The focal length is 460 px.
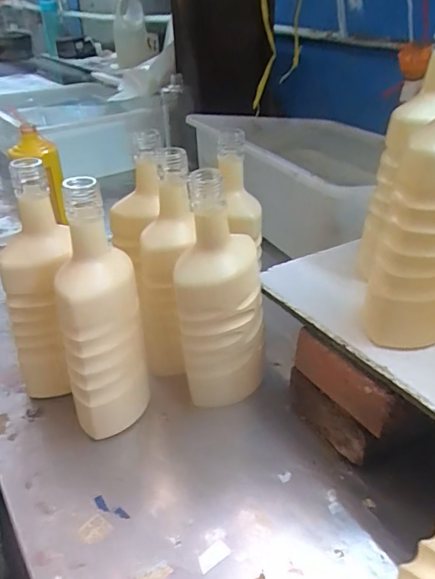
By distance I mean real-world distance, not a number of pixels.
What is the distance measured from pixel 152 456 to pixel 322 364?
19.2cm

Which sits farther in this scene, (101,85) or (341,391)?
(101,85)

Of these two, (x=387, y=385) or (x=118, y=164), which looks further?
(x=118, y=164)

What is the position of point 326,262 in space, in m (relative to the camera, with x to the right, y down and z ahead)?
(0.126, -0.031, 0.536)

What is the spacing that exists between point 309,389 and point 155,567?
219 millimetres

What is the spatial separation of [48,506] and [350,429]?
28.5cm

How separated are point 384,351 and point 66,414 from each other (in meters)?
0.339

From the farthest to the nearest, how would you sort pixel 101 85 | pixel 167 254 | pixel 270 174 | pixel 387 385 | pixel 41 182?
pixel 101 85 → pixel 270 174 → pixel 167 254 → pixel 41 182 → pixel 387 385

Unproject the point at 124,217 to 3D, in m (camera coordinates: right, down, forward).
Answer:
(-0.104, -0.081, 0.517)

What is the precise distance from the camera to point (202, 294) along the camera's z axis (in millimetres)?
418

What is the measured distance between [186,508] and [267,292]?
22.4 centimetres

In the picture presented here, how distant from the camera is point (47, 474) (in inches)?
17.43

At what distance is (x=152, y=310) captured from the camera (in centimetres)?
50.7

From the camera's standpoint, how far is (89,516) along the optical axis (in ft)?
1.334

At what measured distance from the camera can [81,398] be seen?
0.440 metres

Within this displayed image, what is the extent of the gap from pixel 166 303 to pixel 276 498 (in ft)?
0.731

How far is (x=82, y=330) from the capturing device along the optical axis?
1.332 feet

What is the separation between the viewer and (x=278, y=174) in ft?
1.919

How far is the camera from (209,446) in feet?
1.572

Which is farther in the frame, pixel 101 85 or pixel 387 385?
pixel 101 85

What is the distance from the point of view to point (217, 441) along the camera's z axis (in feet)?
1.591

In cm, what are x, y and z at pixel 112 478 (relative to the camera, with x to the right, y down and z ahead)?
(-10.0, 18.0, 44.0)

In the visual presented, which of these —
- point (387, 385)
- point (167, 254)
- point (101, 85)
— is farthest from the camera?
point (101, 85)
